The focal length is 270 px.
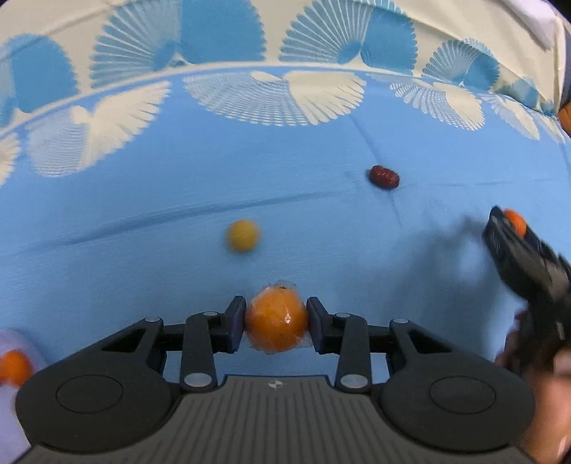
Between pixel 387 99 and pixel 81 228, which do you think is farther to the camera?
pixel 387 99

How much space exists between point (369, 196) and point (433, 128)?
199 millimetres

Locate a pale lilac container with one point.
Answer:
(10,415)

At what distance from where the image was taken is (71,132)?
0.285 metres

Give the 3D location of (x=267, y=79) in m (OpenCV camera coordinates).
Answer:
(-0.016, -0.237, 0.345)

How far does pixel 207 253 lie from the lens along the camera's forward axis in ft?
0.716

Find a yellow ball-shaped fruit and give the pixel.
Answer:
[242, 235]

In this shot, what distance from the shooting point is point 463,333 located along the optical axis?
0.619 ft

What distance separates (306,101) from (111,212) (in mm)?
278

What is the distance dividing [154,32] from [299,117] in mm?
254

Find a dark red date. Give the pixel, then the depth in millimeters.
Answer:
(384,177), 251 millimeters

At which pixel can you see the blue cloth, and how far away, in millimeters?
(142, 199), 241 millimeters

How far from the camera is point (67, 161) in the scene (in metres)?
0.265

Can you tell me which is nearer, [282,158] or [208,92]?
[282,158]

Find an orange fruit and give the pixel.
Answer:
[14, 366]

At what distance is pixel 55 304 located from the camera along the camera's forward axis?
0.183 meters

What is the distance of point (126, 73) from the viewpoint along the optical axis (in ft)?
0.969

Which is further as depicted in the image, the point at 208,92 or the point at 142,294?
the point at 208,92

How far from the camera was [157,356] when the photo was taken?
76 millimetres

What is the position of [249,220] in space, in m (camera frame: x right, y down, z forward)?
(-0.025, -0.016, 0.235)

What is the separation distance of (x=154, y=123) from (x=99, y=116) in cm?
11.1

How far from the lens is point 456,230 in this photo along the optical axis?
24.0cm
